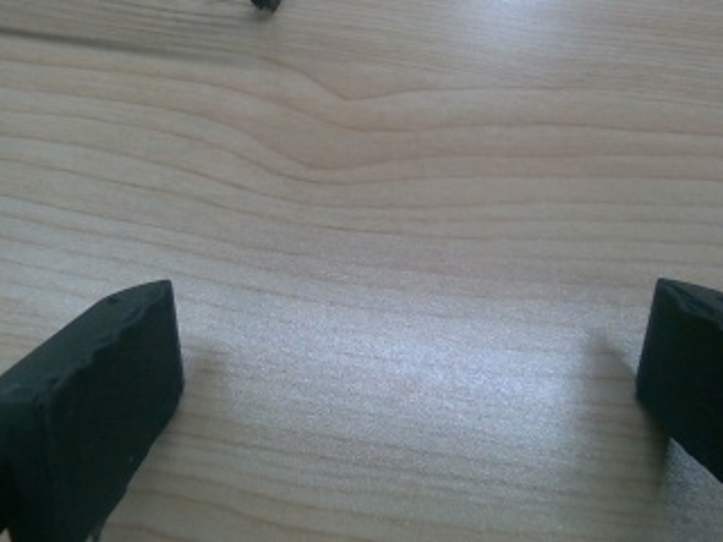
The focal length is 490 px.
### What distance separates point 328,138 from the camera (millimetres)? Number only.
127

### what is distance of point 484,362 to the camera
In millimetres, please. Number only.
100

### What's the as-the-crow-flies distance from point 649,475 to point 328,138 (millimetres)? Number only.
102

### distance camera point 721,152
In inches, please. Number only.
4.8

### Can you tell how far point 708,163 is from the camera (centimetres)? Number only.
12.1

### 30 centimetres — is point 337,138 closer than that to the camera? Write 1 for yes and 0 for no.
1

